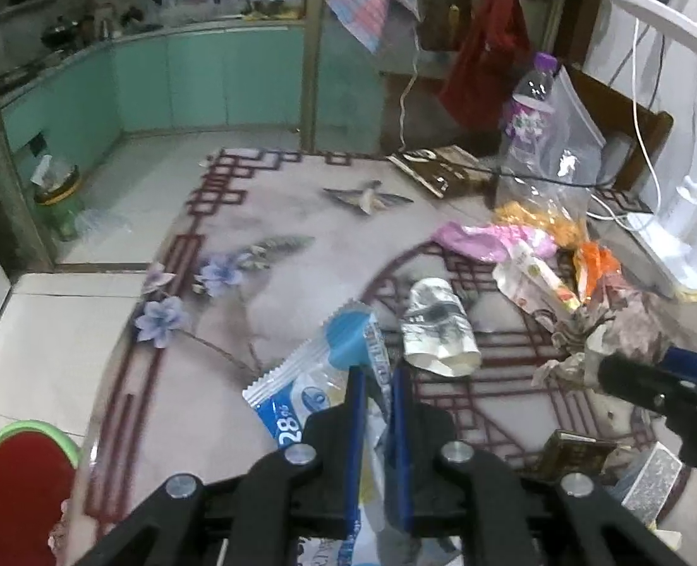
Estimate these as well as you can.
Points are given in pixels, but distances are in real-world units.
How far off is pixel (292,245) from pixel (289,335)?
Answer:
13.8cm
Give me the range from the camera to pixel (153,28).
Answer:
198.1cm
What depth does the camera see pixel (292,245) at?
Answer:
47.5cm
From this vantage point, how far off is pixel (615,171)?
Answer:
72.4cm
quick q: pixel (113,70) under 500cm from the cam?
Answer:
yes
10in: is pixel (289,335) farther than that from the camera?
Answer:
yes
